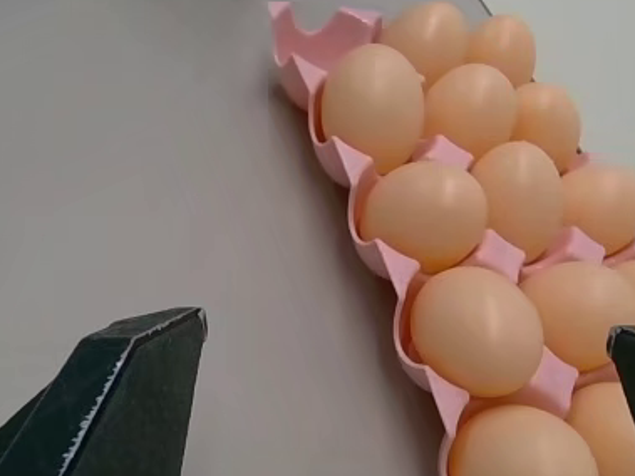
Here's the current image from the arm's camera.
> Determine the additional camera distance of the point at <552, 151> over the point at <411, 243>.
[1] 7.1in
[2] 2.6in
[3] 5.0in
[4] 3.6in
[2] 2.6in
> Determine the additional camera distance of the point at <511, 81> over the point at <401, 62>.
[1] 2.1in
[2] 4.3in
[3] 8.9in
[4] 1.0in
[1] 2.1in
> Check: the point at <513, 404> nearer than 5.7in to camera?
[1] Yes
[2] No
[2] No
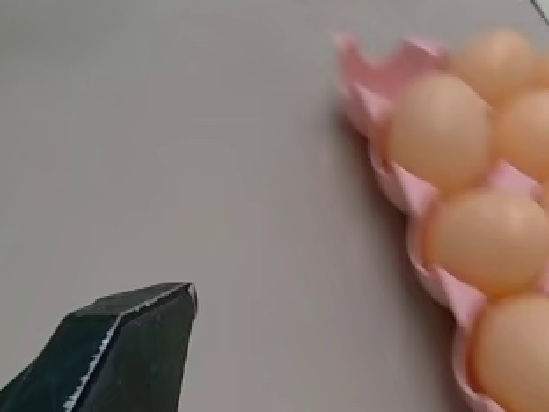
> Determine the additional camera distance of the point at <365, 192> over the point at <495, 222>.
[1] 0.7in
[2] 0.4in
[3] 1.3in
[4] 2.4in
[4] 2.4in
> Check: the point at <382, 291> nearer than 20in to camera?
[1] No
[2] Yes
[2] Yes
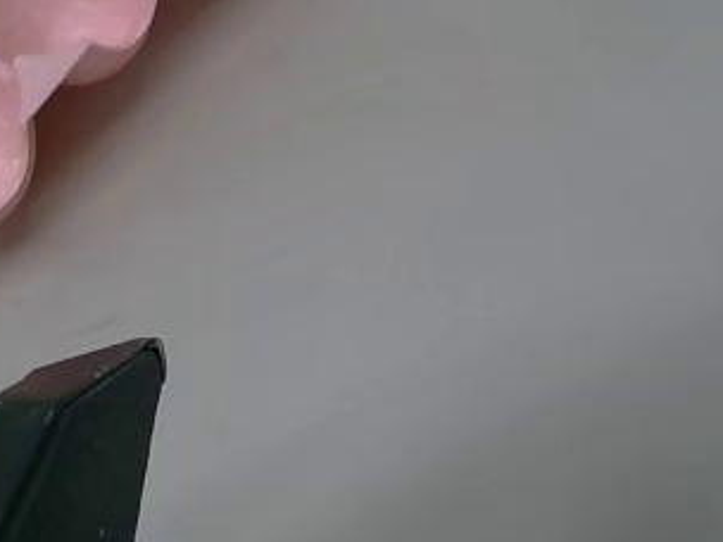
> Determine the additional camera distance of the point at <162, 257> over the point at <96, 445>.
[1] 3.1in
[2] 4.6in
[2] 4.6in
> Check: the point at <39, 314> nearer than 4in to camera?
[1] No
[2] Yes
[1] No
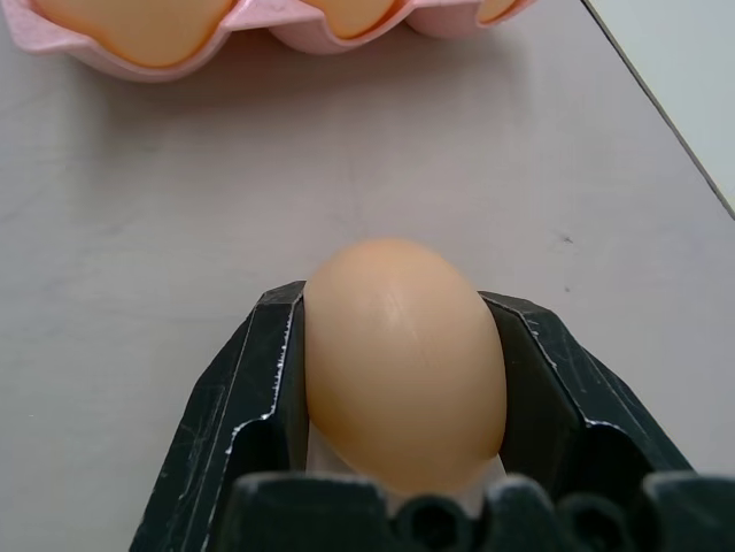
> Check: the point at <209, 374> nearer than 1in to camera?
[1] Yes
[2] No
[2] No
